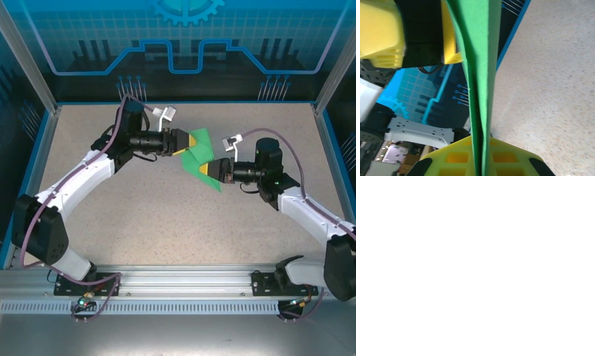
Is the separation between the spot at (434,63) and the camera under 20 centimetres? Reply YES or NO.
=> YES
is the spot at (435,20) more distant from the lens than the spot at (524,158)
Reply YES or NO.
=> YES
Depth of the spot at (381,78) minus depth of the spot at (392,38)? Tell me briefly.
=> About 16.8 centimetres further away.
